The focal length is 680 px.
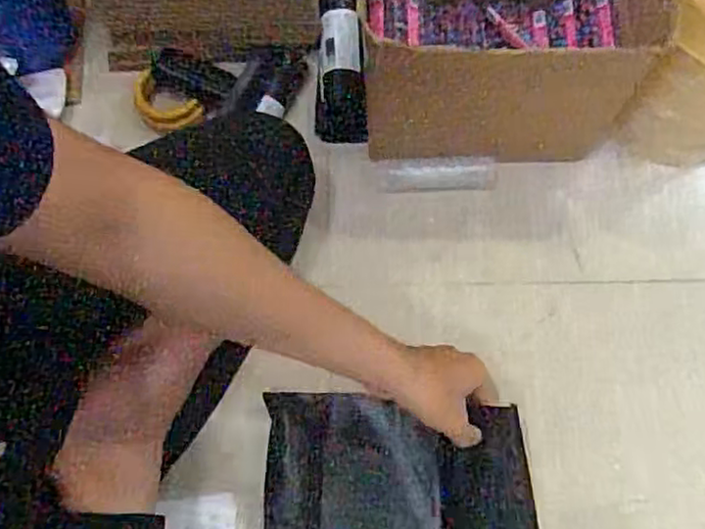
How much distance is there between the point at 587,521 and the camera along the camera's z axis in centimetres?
70.7

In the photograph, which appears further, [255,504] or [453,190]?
[453,190]

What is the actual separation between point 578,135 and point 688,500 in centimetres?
39.1

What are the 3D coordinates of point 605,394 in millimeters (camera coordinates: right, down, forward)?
(270, 137, 738)

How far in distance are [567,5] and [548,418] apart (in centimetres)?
43.5

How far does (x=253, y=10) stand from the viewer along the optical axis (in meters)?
0.726

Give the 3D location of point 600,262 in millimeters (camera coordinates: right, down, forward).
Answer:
(274, -4, 752)

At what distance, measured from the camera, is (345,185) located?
28.79 inches

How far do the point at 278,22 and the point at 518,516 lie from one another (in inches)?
22.06

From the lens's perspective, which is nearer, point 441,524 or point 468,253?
point 441,524

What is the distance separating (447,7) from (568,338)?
0.374m

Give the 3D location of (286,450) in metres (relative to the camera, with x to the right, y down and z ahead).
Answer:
(-0.065, 0.182, 0.682)

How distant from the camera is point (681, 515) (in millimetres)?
705

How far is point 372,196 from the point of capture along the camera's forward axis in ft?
2.434

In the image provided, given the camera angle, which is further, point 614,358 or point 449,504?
point 614,358

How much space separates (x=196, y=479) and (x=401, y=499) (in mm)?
201

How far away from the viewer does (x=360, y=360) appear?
530mm

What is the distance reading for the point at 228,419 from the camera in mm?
683

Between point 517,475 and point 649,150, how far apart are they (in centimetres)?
39.3

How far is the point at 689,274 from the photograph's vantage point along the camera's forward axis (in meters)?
0.752

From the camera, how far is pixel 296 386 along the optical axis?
68.3cm
